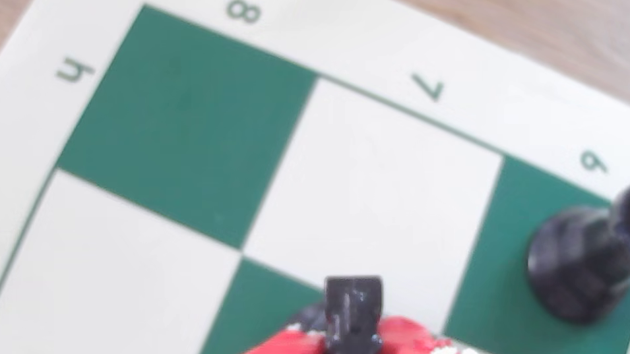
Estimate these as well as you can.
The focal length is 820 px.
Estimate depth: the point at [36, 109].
Around 145 millimeters.

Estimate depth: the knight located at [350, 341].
Around 113 millimeters.

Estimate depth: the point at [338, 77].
Around 153 millimeters.

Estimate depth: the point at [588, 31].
Around 163 millimeters.

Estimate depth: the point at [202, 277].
Around 139 millimeters.

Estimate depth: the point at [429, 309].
Around 141 millimeters.

